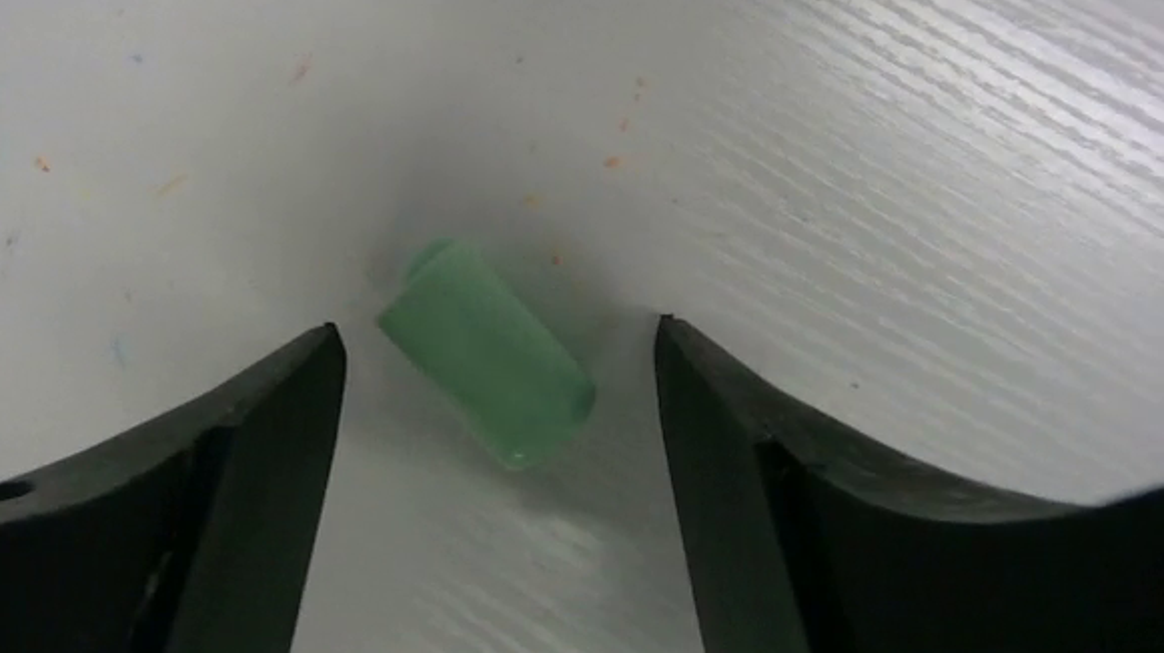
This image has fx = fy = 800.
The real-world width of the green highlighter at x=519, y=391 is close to 0.022 meters.
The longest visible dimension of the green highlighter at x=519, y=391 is 0.044 meters.
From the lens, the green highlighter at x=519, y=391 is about 0.149 meters away.
